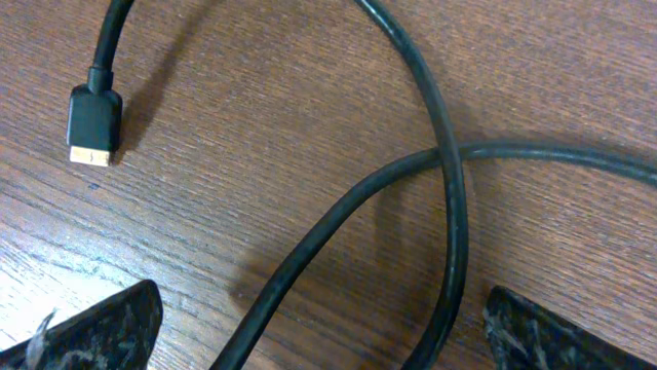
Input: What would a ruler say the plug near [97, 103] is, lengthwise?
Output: I'd guess 3.5 centimetres.
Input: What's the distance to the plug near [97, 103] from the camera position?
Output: 11.9 centimetres, roughly.
